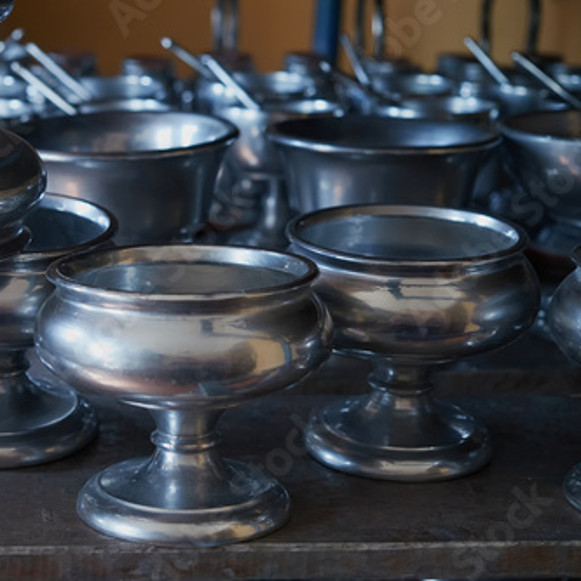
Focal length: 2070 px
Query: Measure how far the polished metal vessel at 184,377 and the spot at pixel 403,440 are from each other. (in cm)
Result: 17.9
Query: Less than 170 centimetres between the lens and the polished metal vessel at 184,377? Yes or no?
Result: yes
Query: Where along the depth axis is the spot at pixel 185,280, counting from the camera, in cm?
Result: 100.5
